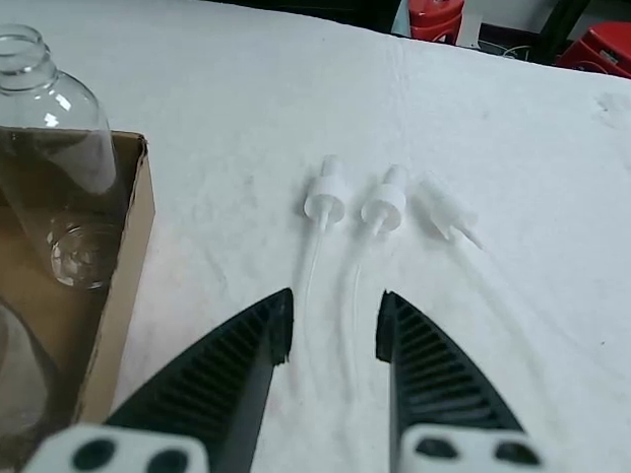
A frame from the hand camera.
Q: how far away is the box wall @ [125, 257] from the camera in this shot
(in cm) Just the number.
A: 19
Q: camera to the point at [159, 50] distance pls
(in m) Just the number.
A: 0.34
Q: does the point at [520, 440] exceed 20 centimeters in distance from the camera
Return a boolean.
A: False
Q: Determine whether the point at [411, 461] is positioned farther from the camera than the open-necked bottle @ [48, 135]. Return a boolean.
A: False
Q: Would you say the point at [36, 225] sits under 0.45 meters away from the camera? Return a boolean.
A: True
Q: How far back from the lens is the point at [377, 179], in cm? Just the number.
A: 29
